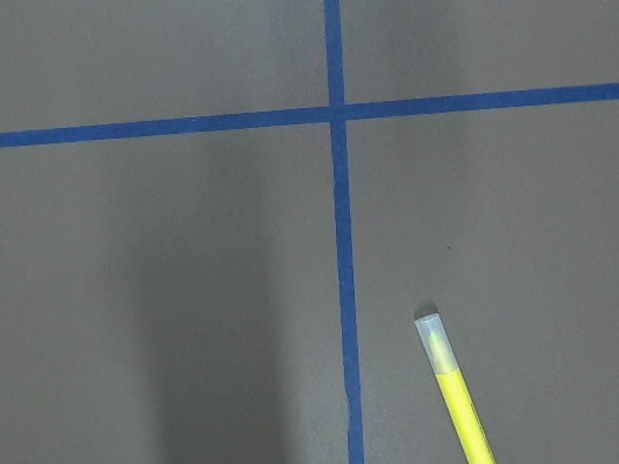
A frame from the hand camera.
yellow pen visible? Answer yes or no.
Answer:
yes
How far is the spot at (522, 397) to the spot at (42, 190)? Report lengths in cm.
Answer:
34.4 cm
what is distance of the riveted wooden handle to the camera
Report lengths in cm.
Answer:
This image doesn't seem to have a riveted wooden handle in it.
